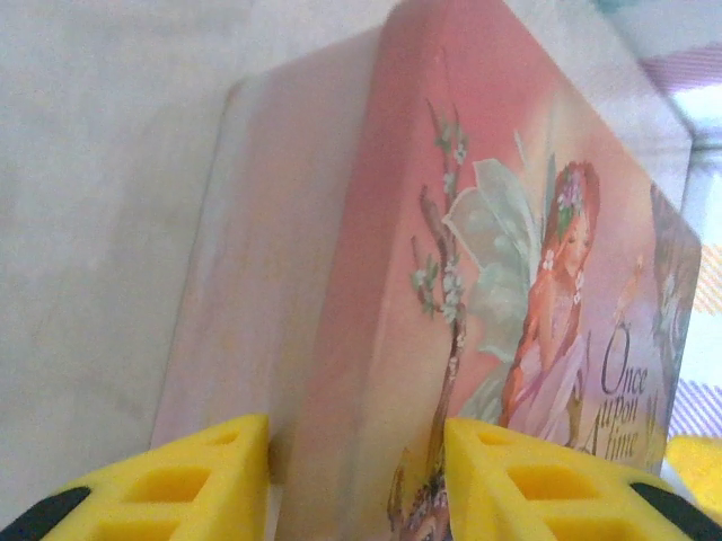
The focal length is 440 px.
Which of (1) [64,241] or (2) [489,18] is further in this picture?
(1) [64,241]

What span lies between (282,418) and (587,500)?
53 millimetres

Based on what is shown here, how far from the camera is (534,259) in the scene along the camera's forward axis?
0.345ft

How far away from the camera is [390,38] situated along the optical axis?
0.262ft

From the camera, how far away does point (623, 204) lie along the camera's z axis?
0.146 meters

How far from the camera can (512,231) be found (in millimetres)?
97

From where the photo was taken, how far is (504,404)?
102 mm

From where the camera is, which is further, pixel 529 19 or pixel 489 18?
pixel 529 19

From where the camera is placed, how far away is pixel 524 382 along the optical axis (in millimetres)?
107

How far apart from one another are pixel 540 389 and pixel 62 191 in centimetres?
13.3

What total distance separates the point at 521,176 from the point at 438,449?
0.061 meters

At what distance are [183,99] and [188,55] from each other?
0.013 metres

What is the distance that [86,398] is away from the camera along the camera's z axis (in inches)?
4.75

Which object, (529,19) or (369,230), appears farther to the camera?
(529,19)

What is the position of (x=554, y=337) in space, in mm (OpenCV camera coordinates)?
(53, 17, 117)

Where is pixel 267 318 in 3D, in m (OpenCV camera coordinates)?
(-0.019, 0.010, 0.098)

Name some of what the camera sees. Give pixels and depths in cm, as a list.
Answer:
- red-haired fairy (553, 306): 11.5 cm

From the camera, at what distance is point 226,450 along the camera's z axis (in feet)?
0.245
